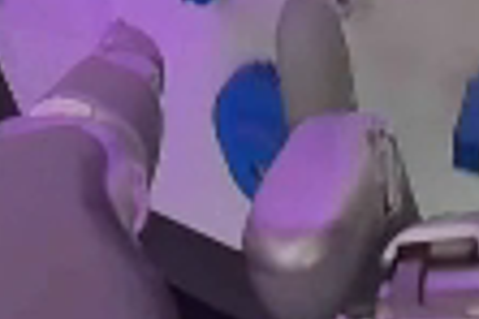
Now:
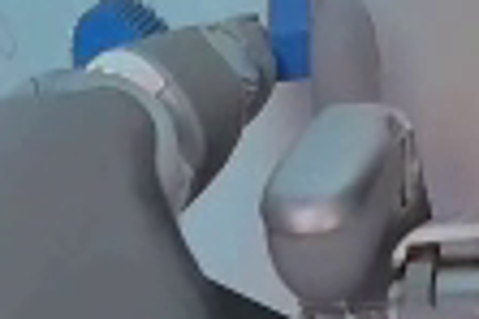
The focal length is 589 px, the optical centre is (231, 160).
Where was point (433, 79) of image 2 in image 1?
out of view
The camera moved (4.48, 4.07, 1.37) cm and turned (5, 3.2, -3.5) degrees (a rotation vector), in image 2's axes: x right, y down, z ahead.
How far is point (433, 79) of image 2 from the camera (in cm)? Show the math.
In image 1: out of view, so can't triangulate
Estimated depth ≈ 15.2 cm
